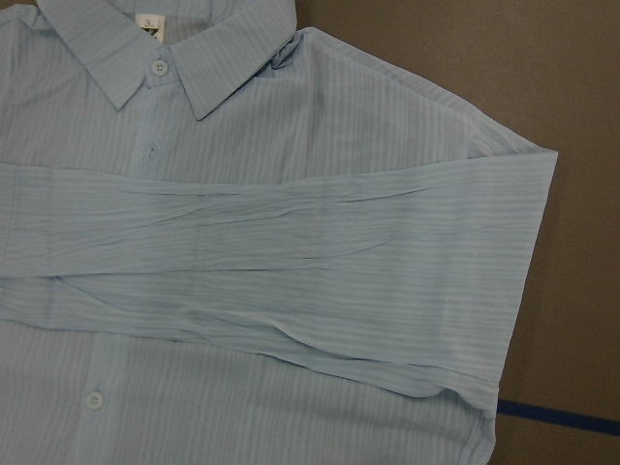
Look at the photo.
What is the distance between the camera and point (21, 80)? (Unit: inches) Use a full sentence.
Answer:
From the lens, point (21, 80) is about 14.2 inches away.
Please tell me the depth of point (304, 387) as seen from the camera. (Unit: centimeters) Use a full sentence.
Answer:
The camera sees point (304, 387) at a depth of 31.4 centimeters.
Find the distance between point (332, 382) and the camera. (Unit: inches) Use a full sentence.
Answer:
The camera sees point (332, 382) at a depth of 12.3 inches.
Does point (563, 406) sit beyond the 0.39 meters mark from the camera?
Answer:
Nope.
